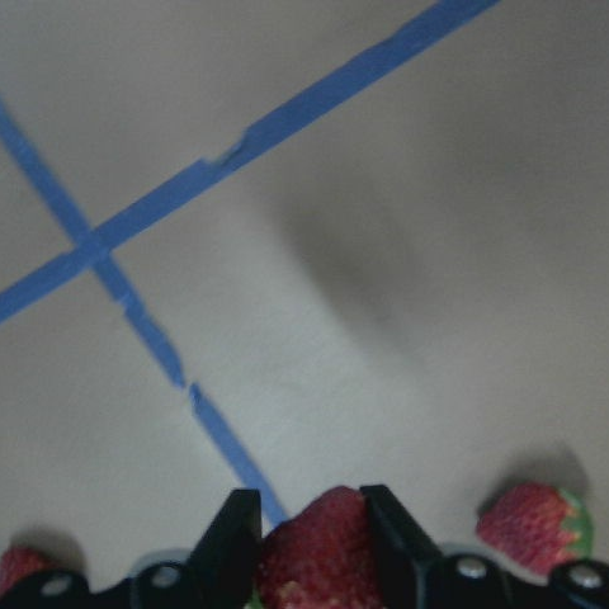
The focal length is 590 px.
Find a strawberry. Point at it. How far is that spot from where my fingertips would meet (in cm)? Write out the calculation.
Where the fingertips would meet: at (308, 518), depth ≈ 16.0 cm
Strawberry: at (538, 523), depth ≈ 20.2 cm
Ahead = object depth - fingertip depth = 20.2 - 16.0 = 4.2 cm
Right of the fingertips ≈ 8.2 cm
Down from the fingertips ≈ 1.7 cm
Distance = √(ahead² + right² + down²) = √(4.2² + 8.2² + 1.7²) = 9.4 cm
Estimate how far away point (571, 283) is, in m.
0.200
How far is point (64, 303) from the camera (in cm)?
22.3
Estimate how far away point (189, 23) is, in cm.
18.9
